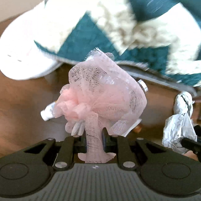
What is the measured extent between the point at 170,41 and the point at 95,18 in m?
0.121

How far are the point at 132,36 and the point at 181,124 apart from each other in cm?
17.1

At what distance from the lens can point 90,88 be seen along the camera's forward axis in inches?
5.50

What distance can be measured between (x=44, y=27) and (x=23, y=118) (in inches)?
15.38

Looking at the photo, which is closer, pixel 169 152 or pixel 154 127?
pixel 169 152

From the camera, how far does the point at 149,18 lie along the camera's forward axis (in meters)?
0.115

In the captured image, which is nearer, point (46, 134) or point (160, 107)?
point (46, 134)

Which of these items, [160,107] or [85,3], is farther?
[160,107]

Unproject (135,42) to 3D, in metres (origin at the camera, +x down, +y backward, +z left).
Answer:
(-0.104, -0.182, -0.063)

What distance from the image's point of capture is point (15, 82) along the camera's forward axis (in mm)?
397

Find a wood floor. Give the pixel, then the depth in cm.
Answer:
(3, 100), 37.8 cm

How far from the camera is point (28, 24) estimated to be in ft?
0.845

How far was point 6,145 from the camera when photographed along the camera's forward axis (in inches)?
14.27

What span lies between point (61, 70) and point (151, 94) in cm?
41.2

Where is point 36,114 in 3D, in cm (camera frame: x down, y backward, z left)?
(5.4, -40.8, 25.2)

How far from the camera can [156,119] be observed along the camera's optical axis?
19.94 inches

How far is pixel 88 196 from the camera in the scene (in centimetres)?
3.6

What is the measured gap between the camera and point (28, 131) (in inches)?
15.50
